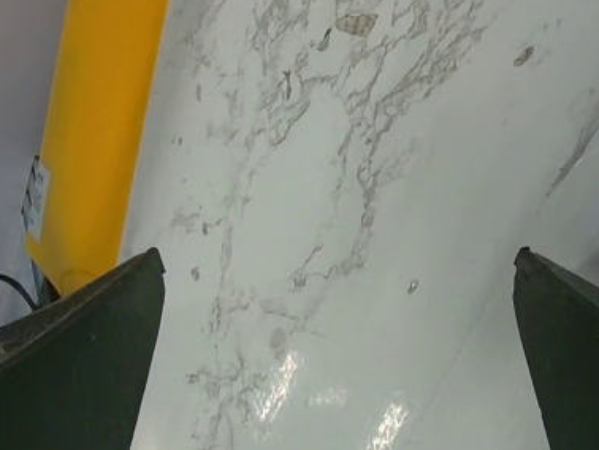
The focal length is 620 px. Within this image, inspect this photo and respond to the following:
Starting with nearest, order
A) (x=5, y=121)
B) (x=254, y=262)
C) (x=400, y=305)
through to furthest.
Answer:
(x=400, y=305)
(x=254, y=262)
(x=5, y=121)

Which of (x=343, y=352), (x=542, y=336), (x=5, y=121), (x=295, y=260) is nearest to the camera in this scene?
(x=542, y=336)

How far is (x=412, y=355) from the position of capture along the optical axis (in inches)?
7.76

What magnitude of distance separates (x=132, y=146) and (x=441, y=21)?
305 mm

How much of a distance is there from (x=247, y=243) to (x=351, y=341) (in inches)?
3.47

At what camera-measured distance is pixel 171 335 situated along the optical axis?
1.188 feet

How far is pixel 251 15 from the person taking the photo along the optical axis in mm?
313

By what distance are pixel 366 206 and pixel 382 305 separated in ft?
0.117

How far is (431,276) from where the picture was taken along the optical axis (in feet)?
0.632

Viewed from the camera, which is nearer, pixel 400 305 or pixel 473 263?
pixel 473 263

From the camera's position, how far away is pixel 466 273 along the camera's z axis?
0.593ft

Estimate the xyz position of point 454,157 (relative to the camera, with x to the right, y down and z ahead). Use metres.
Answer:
(0.048, -0.021, 0.188)

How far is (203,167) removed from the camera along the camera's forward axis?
0.346 metres

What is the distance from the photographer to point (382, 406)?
0.207 m

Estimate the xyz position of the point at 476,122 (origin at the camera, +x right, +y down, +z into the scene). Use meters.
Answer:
(0.053, -0.031, 0.181)

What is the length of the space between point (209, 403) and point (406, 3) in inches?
8.28

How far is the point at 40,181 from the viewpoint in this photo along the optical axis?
0.627 m

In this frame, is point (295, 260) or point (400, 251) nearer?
point (400, 251)

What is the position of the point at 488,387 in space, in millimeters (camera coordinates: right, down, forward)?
(52, 45, 171)

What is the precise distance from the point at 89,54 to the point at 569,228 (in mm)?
482

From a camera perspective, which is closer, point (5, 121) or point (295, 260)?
point (295, 260)

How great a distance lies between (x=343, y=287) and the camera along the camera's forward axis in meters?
0.231

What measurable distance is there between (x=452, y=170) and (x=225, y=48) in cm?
18.9
